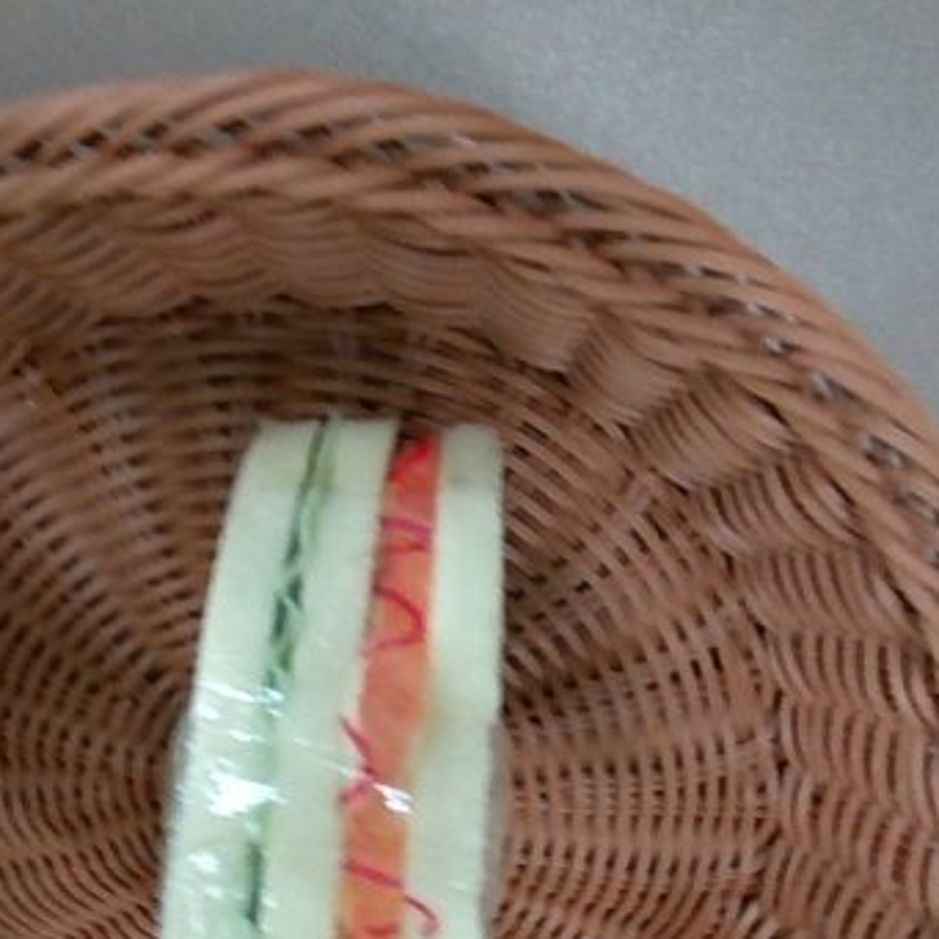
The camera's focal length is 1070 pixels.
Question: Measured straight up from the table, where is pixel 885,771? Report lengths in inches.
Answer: 1.6

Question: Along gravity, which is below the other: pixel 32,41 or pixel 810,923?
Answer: pixel 32,41

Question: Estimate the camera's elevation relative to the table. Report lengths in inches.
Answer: 9.0

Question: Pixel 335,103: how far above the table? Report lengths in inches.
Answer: 2.2

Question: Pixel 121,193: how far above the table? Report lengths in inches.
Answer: 2.2

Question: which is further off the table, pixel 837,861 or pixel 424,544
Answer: pixel 424,544

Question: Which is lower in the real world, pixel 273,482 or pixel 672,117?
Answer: pixel 672,117

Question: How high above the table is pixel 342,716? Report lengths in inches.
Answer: 3.0

